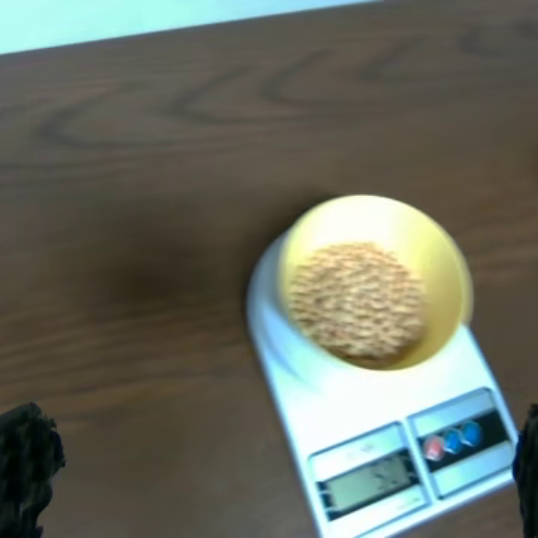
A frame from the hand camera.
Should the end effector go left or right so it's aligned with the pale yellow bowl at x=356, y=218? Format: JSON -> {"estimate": "right"}
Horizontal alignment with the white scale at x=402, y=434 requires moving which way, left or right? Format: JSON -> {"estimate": "right"}
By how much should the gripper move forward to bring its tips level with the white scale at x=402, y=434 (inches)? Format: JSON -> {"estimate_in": 6.7}
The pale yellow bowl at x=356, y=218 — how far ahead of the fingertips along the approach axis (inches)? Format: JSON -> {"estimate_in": 9.7}
